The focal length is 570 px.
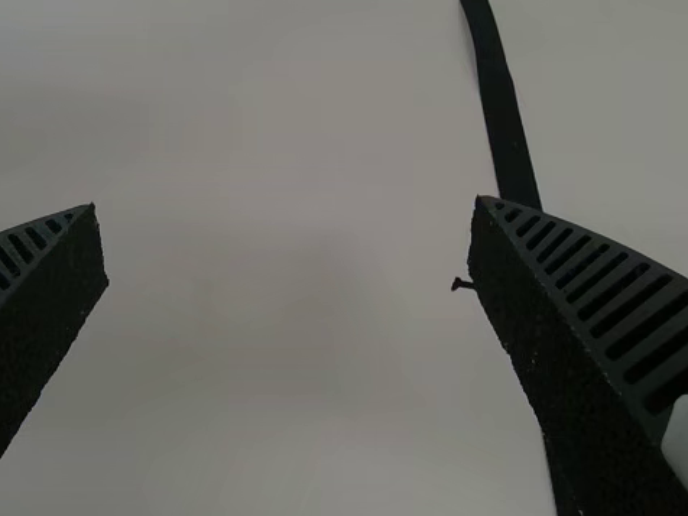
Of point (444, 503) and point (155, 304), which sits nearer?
point (444, 503)

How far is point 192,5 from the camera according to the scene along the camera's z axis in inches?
17.66

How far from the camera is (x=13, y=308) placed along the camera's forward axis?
0.087 meters

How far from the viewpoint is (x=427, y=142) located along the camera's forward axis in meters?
0.371

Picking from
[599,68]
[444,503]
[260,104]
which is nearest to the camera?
[444,503]

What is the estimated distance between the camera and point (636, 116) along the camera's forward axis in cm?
39.1

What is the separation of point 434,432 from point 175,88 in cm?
28.5

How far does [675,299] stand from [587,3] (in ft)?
1.528

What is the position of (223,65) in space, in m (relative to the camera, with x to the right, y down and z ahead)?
(-0.089, -0.142, 0.407)

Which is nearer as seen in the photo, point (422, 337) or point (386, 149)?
point (422, 337)

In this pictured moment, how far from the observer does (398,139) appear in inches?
14.63

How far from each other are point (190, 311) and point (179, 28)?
25.2cm

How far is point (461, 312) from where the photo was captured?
304 millimetres

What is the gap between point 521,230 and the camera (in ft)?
0.345

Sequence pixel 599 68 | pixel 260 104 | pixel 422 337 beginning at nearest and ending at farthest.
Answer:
pixel 422 337 → pixel 260 104 → pixel 599 68

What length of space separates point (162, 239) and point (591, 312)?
0.277 metres

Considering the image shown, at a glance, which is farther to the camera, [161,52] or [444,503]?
[161,52]

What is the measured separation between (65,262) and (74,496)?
190 millimetres

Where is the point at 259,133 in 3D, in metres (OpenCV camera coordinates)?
(-0.056, -0.082, 0.370)

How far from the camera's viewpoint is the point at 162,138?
36.6 centimetres

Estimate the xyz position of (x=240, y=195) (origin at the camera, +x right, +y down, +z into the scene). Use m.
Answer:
(-0.063, -0.038, 0.342)

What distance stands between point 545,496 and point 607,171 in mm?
206

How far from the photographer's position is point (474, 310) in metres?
0.306
